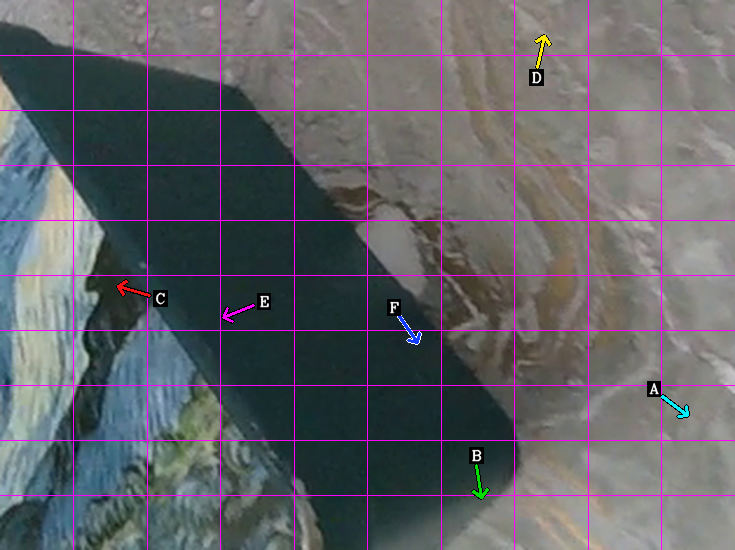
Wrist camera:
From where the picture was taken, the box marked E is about 5.8 in away.
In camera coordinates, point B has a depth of 7.0 in.
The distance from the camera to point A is 6.8 in.
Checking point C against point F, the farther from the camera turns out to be point F.
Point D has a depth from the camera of 7.3 in.
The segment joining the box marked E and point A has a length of 3.5 in.
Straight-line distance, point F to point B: 1.3 in.
